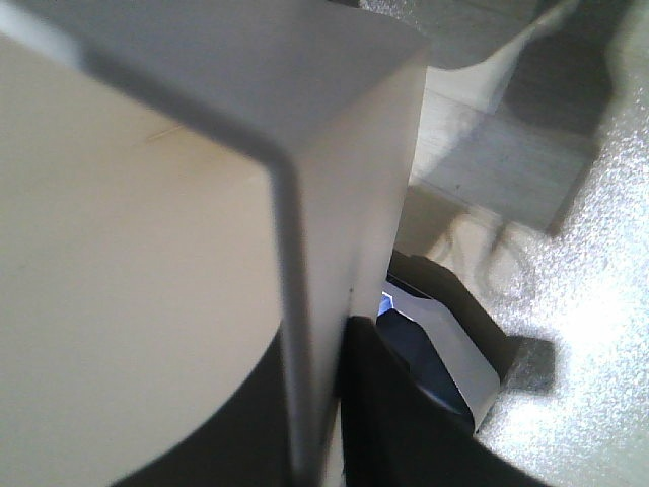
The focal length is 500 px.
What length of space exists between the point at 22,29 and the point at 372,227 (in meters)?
0.108

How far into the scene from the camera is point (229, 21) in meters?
0.117

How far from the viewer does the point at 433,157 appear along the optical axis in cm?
83.5

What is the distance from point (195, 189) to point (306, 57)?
0.307 m

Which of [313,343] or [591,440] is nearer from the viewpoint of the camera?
[313,343]

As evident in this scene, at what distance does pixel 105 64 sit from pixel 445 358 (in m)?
0.700

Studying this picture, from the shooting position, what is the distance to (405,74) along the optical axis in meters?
0.143

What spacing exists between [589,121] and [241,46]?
70.2cm

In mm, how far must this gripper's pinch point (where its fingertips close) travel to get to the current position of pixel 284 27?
85

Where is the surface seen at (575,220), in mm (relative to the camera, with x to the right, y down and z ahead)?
(356, -9, 717)

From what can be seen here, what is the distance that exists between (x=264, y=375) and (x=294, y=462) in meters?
0.026

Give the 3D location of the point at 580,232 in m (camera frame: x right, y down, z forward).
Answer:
(0.361, 0.008, 0.714)

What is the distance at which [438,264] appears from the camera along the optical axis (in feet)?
2.930

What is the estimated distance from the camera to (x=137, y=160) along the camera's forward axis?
40.2 centimetres

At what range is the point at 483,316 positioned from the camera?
86.1cm

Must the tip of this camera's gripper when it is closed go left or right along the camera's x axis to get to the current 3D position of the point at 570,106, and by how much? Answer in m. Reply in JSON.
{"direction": "right", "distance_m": 0.338}

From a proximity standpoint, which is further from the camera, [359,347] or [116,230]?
[116,230]

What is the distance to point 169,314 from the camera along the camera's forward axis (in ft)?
0.988

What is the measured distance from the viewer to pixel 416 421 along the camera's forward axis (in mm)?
75

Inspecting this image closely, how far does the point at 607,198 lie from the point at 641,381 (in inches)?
10.11

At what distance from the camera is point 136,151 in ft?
1.344

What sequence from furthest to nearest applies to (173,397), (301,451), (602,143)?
1. (602,143)
2. (173,397)
3. (301,451)

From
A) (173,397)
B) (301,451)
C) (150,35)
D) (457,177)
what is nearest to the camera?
(301,451)

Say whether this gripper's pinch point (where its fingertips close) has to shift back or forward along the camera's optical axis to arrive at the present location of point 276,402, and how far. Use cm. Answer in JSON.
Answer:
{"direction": "back", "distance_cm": 4.0}

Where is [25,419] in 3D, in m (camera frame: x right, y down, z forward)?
(-0.128, 0.083, 0.217)

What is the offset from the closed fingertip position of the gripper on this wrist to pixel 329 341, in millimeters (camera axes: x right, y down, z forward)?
(1, -5, -11)

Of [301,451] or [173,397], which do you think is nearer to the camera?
[301,451]
